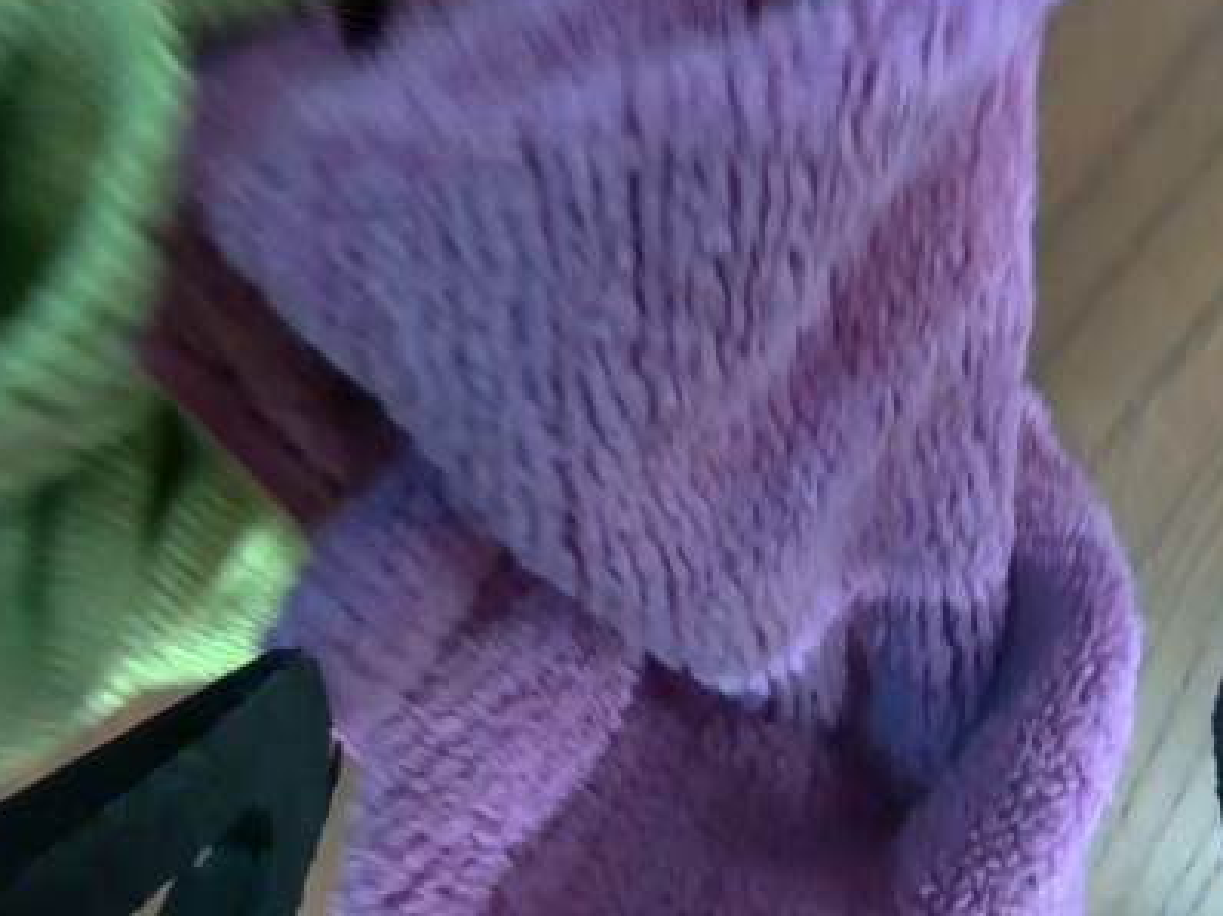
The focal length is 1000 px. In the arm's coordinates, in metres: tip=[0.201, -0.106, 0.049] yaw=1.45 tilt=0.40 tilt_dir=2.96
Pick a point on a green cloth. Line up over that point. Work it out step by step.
Green cloth: at (41, 560)
Spot straight below the gripper: (751, 573)
Gap right in the picture ~ -0.078 m
Gap up in the picture ~ 0.012 m
Picture right, in the arm's axes = (cos(yaw), sin(yaw)) = (cos(1.45), sin(1.45)) = (0.121, 0.993)
Picture up, in the arm's axes = (-sin(yaw), cos(yaw)) = (-0.993, 0.121)
Move = gap right * picture right + gap up * picture up = -0.078 * (0.121, 0.993) + 0.012 * (-0.993, 0.121) = (-0.021, -0.076) m
Goal = tip + move = (0.201, -0.106) + (-0.021, -0.076) = (0.180, -0.182) m
Length of the move = sqrt((-0.021)**2 + (-0.076)**2) = 0.079 m
Lined up before the move (within 0.02 m)? 0.079 >= 0.02, so no
